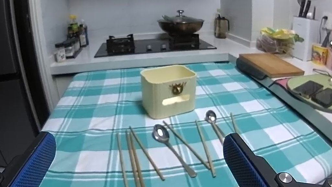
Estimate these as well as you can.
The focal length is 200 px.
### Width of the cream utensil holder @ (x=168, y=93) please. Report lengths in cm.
17.5 cm

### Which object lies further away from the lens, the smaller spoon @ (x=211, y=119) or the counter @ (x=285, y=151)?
the smaller spoon

